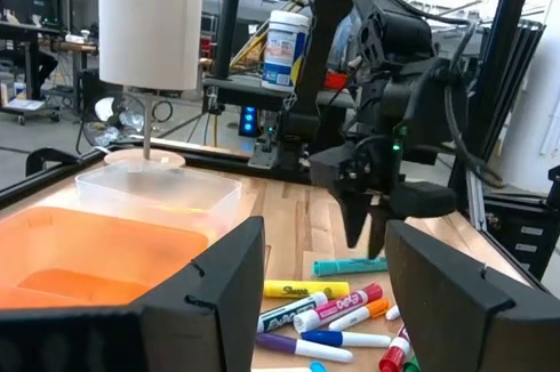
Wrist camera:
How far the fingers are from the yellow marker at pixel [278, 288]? Approx. 280 millimetres
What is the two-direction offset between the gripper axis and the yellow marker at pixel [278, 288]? 29 millimetres to the left, 182 millimetres down
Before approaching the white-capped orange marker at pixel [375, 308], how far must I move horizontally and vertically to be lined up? 68 millimetres to the right, 199 millimetres down
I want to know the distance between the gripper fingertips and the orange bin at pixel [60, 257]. Approx. 388 millimetres
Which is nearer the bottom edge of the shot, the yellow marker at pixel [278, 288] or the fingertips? The yellow marker at pixel [278, 288]
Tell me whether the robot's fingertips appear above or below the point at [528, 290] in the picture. Above
